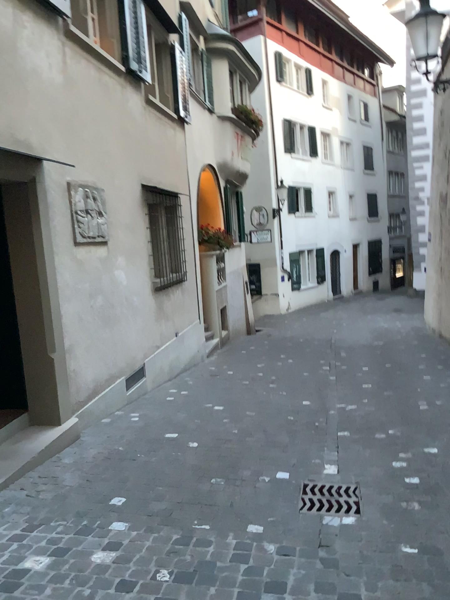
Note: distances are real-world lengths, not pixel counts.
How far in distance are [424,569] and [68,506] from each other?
2040 mm

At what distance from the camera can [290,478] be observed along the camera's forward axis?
11.5 ft

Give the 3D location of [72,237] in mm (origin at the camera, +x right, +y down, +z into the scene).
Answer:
(-1457, -546, 4773)

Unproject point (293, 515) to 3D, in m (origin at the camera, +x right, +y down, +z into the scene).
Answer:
(0.40, 1.30, 2.90)

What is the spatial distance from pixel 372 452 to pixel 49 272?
10.1 ft

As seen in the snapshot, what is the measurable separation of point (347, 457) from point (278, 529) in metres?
1.32

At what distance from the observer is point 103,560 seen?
2408 mm

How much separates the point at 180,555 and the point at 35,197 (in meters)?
3.06

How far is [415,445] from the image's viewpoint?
3.95 m

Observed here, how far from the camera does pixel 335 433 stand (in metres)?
4.41

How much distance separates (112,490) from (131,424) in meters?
1.57

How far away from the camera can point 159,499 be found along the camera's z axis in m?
3.14

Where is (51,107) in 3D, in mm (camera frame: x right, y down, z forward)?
(-1564, -1683, 4496)

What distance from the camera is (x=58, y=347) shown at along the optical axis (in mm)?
4410

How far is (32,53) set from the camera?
14.0 feet

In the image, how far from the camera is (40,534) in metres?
2.70

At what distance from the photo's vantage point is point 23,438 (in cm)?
416
